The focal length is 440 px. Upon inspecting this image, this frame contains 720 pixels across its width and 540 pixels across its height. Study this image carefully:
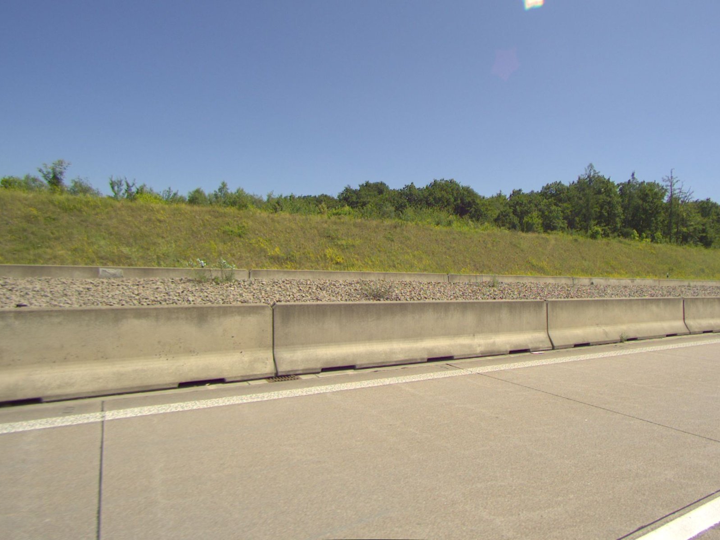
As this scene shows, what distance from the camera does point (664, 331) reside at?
11.7 meters

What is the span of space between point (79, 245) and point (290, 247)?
13.3 metres

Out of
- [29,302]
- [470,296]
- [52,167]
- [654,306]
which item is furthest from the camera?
[52,167]

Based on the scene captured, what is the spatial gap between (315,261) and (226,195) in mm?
43182

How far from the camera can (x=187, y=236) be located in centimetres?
3140

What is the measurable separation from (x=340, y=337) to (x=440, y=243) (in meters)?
37.1

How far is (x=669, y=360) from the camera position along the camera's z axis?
7849mm

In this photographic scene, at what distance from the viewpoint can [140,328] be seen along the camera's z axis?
5.72 meters

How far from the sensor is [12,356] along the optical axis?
200 inches

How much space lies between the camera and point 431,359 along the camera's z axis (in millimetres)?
7713

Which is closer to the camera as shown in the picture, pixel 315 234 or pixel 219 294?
pixel 219 294

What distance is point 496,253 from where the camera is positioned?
45.2 metres

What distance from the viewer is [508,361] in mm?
7567

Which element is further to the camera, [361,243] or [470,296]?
[361,243]

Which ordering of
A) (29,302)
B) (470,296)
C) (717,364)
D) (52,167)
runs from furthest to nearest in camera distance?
(52,167), (470,296), (717,364), (29,302)

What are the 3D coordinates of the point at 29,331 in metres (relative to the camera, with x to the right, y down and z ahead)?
(-3.75, 0.68, 5.18)

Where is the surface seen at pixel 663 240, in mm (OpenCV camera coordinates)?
(51463, -4825, 73005)

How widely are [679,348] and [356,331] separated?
281 inches

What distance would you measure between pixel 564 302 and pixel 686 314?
5677 millimetres

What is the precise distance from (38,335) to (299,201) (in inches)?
2517

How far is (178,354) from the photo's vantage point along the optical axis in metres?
5.98

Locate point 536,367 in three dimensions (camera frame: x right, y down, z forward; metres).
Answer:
(2.86, 1.52, 7.07)

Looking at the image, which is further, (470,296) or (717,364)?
(470,296)
